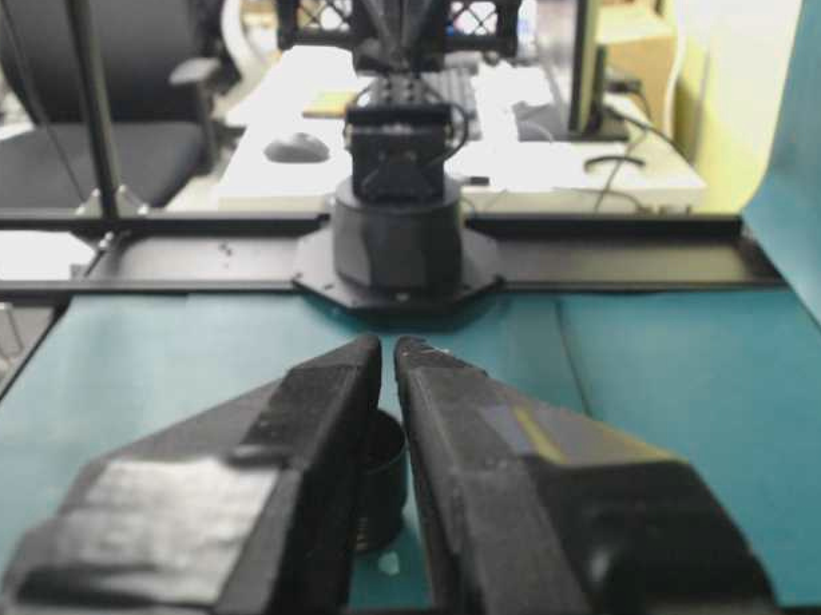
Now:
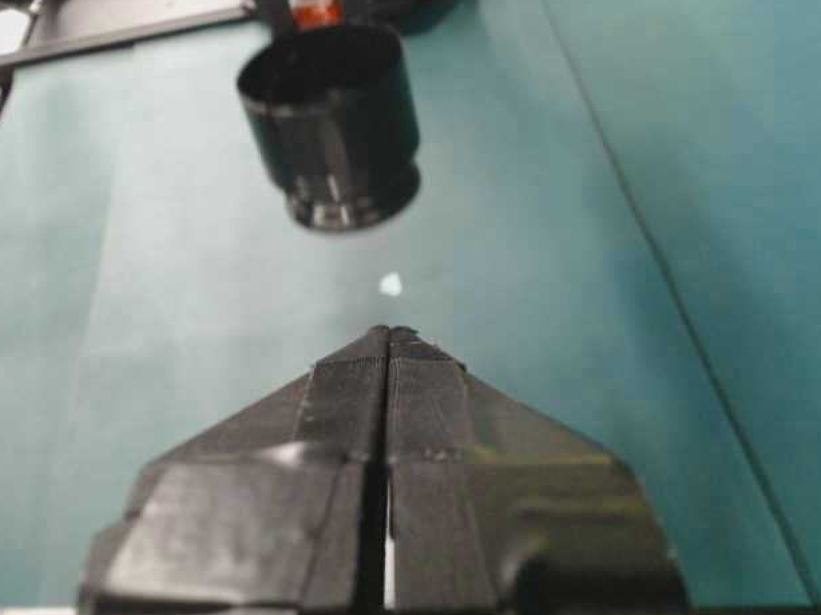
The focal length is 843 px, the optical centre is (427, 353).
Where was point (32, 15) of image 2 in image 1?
[99, 250]
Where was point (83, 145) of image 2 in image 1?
[122, 375]
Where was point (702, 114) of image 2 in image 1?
[697, 452]
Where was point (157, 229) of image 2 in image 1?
hidden
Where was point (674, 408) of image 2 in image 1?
out of view
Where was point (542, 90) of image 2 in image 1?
[553, 405]
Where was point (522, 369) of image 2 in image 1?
out of view
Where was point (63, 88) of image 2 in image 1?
[114, 321]
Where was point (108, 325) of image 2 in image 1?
hidden
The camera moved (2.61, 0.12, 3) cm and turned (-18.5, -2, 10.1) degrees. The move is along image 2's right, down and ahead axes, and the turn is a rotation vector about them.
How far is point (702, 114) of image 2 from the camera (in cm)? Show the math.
In image 1: (697, 452)
Lens distortion: small
Corrected for the turn = (697, 452) rotated by (18.5, 2, -10.1) degrees = (726, 124)
Shift in x = 726 - 702 = 24 px
Pixels from centre = 726 - 427 = 299 px
Depth = (focal length * move right - pixels from centre * move ahead) / shift = (843 * 2.61 - 299 * 3) / 24 = (2200.23 - 897) / 24 = 1303.23 / 24 = 54.3 cm
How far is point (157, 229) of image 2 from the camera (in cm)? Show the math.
In image 1: hidden, so can't triangulate
Depth by eye: about 55.1 cm
